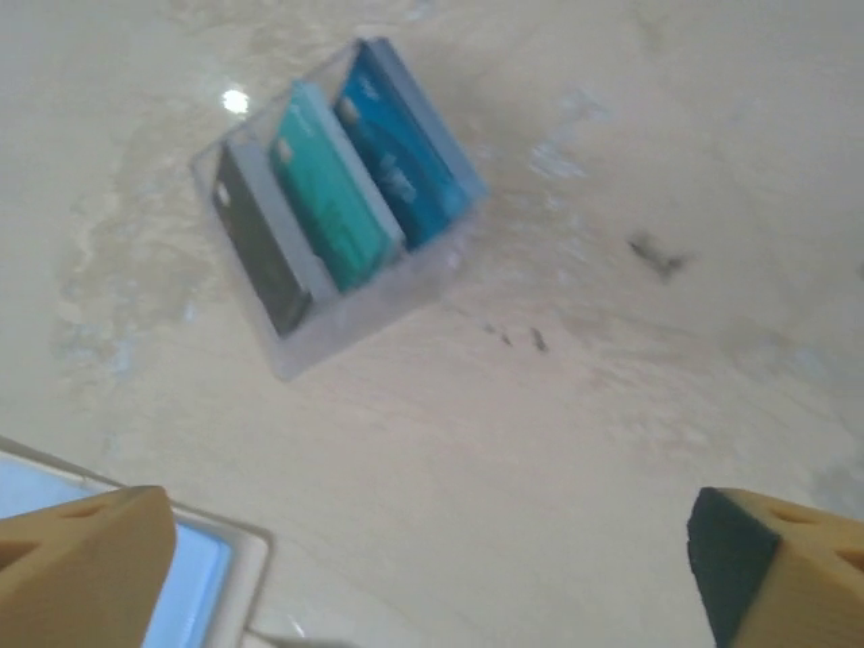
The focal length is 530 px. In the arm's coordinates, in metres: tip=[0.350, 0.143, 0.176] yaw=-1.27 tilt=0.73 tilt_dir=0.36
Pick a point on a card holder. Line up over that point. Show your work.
Card holder: pixel (335, 196)
Spot straight below the gripper: (454, 482)
Offset right in the picture ≈ -0.048 m
Offset up in the picture ≈ 0.121 m
Picture right, in the arm's axes = (cos(yaw), sin(yaw)) = (cos(-1.27), sin(-1.27)) = (0.296, -0.955)
Picture up, in the arm's axes = (-sin(yaw), cos(yaw)) = (0.955, 0.296)
Move = offset right * picture right + offset up * picture up = -0.048 * (0.296, -0.955) + 0.121 * (0.955, 0.296) = (0.101, 0.082) m
Target = tip + move = (0.350, 0.143) + (0.101, 0.082) = (0.451, 0.225) m
Length of the move = sqrt(0.101^2 + 0.082^2) = 0.130 m
Lined up before moving (within 0.02 m)? 0.130 >= 0.02, so no
